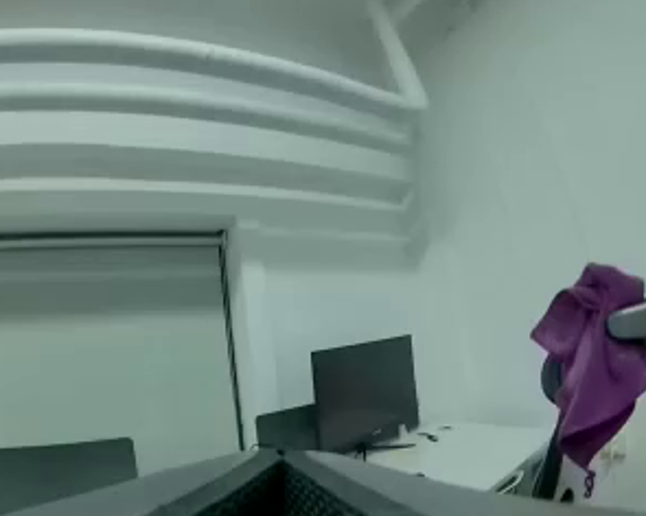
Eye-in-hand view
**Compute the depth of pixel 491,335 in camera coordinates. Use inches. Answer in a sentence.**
The depth of pixel 491,335 is 58.6 in.

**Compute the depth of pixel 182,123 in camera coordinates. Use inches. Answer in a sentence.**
The depth of pixel 182,123 is 46.6 in.

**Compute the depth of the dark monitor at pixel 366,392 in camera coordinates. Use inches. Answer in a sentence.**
The depth of the dark monitor at pixel 366,392 is 45.8 in.

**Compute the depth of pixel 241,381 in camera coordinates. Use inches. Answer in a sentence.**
The depth of pixel 241,381 is 49.3 in.

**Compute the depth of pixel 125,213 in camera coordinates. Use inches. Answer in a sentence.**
The depth of pixel 125,213 is 42.7 in.

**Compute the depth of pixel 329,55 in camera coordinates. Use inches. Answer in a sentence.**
The depth of pixel 329,55 is 71.7 in.

